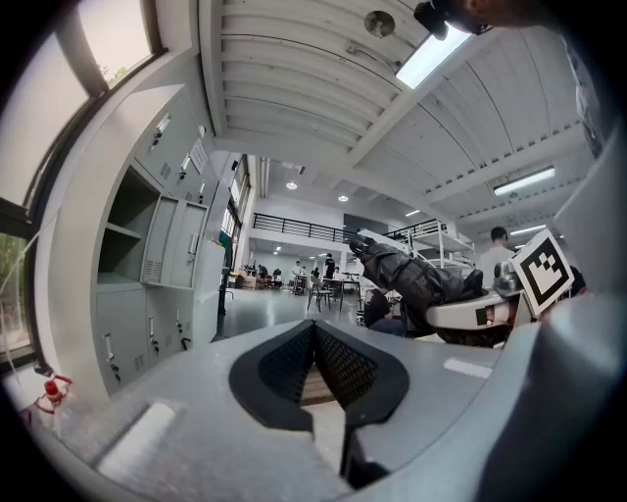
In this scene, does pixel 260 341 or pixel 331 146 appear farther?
pixel 331 146

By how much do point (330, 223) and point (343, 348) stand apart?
537.5cm

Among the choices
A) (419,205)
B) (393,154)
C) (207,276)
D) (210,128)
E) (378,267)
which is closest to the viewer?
(378,267)

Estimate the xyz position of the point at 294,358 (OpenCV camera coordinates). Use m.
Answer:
(-0.011, 0.067, 0.079)

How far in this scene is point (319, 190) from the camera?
5.147 metres

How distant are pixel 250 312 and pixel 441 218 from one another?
4648 millimetres

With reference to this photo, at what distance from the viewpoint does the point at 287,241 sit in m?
4.997

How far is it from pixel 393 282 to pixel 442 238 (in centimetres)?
243.5

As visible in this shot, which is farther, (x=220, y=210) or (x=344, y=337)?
(x=220, y=210)

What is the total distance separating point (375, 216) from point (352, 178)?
358.4 cm

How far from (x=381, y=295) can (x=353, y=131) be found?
226.4 centimetres

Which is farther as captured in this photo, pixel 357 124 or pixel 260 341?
pixel 357 124

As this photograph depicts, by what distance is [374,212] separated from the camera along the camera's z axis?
5202mm

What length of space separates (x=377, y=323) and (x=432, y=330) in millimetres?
2015

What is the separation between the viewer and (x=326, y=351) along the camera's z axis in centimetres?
8.7

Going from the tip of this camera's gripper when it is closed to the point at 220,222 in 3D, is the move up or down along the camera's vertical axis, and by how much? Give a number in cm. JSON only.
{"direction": "up", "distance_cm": 36.1}

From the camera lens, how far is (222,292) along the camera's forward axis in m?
2.128

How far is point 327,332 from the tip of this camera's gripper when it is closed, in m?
0.023

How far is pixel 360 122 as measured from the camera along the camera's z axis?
1457 mm

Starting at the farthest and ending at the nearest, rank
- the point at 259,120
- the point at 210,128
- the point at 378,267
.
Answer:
the point at 259,120 > the point at 210,128 > the point at 378,267

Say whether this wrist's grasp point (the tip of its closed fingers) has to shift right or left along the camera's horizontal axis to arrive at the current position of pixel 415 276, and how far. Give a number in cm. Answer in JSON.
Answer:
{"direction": "right", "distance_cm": 14.9}

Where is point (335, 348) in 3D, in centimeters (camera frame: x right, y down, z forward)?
(1.4, 6.0, 7.9)

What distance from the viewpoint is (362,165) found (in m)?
2.116

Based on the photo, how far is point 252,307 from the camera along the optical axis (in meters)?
2.748

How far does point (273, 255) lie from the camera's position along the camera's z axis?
496.9 cm

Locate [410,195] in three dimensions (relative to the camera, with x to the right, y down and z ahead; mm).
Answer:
(1933, -1054, 2495)

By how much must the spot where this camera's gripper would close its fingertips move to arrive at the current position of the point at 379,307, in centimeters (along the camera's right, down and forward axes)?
(93.0, 76.0, 177.3)
